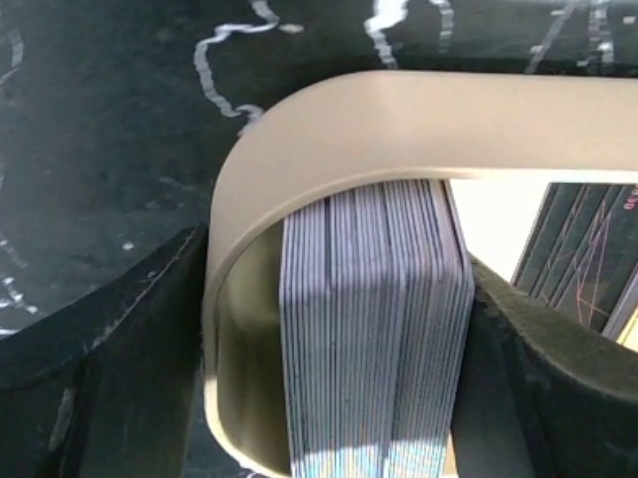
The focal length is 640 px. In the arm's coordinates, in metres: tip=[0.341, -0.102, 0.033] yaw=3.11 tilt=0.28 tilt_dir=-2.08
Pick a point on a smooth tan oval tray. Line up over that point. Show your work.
Smooth tan oval tray: at (361, 128)
Going straight down, the gripper lands at: (321, 245)
Gap right in the image: about 0.007 m
Gap up in the image: about 0.040 m
Image right, in the arm's axes = (cos(yaw), sin(yaw)) = (cos(3.11), sin(3.11)) = (-1.000, 0.032)
Image up, in the arm's axes = (-sin(yaw), cos(yaw)) = (-0.032, -1.000)
Move = gap right * image right + gap up * image up = 0.007 * (-1.000, 0.032) + 0.040 * (-0.032, -1.000) = (-0.008, -0.040) m
Goal = tip + move = (0.341, -0.102) + (-0.008, -0.040) = (0.333, -0.142) m
Length of the move = sqrt((-0.008)^2 + (-0.040)^2) = 0.041 m
Already lined up (within 0.02 m)? 0.041 >= 0.02, so no
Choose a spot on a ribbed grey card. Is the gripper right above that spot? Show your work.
Ribbed grey card: at (376, 269)
Going straight down, the gripper lands at: (321, 245)
Gap right in the image: about 0.005 m
Gap up in the image: about 0.030 m, ignoring height (the point only appears below the landing spot because of the viewpoint)
Image right, in the arm's axes = (cos(yaw), sin(yaw)) = (cos(3.11), sin(3.11)) = (-1.000, 0.032)
Image up, in the arm's axes = (-sin(yaw), cos(yaw)) = (-0.032, -1.000)
Move = gap right * image right + gap up * image up = 0.005 * (-1.000, 0.032) + 0.030 * (-0.032, -1.000) = (-0.006, -0.030) m
Goal = tip + move = (0.341, -0.102) + (-0.006, -0.030) = (0.335, -0.132) m
Length of the move = sqrt((-0.006)^2 + (-0.030)^2) = 0.031 m
Lined up (within 0.02 m)? 0.031 >= 0.02, so no
